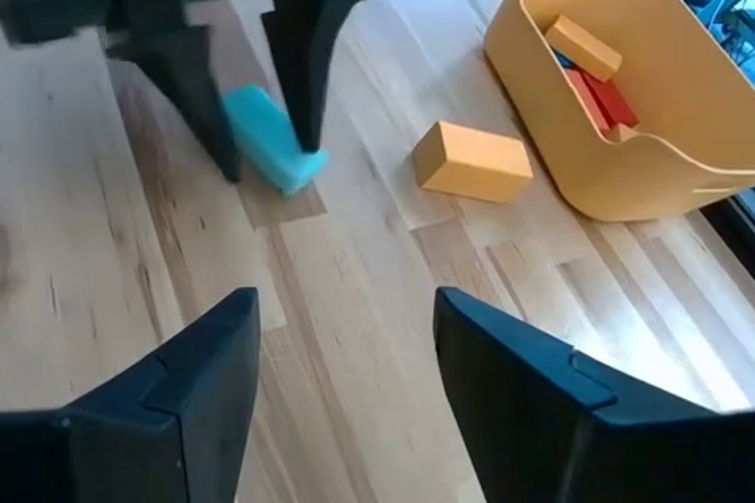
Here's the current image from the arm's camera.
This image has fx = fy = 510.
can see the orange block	true
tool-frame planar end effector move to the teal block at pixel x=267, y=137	left: 2.9 centimetres, then up: 0.5 centimetres
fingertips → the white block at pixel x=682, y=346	not in the image
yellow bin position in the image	x=642, y=111
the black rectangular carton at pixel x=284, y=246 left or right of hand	not in view
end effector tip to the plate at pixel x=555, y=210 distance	no plate in this image
